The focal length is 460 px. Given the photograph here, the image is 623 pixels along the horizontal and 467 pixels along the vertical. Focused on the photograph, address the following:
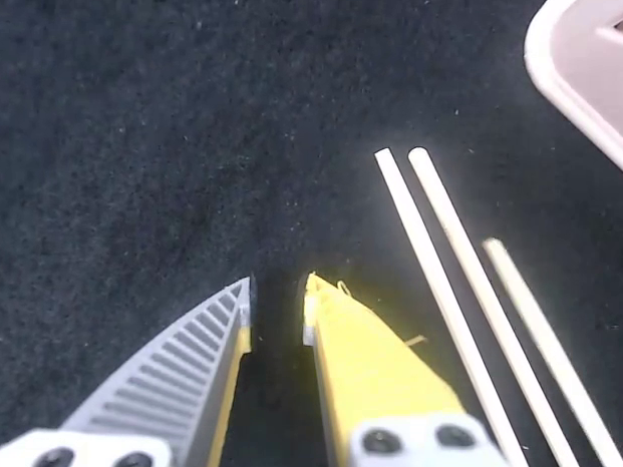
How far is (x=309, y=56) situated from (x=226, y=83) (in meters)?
0.027

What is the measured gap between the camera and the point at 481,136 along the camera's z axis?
14.9 cm

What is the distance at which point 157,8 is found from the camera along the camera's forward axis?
13.1 cm

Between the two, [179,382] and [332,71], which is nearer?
[179,382]

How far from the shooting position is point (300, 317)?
137mm

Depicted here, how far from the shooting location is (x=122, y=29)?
12.9 centimetres

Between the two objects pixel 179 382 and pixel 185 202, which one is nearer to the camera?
pixel 179 382

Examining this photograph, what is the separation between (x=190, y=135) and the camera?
132mm

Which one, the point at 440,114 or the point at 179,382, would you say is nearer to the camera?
the point at 179,382

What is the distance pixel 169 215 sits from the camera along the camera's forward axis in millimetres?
130

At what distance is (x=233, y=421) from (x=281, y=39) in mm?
114

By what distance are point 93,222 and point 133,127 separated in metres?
0.029

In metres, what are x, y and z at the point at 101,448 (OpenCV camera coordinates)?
(-0.030, 0.031, 0.066)

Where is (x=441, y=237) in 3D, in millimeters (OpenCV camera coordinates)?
(41, 1, 146)

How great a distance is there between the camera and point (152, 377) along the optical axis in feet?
0.289

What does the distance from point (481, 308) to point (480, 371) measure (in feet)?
0.064

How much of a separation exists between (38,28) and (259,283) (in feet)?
0.310

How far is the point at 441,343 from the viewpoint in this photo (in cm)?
14.5

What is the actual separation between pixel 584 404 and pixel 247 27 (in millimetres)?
161

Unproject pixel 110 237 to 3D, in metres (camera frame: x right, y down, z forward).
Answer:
(-0.056, 0.001, 0.127)

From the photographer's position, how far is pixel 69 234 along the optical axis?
12.5cm
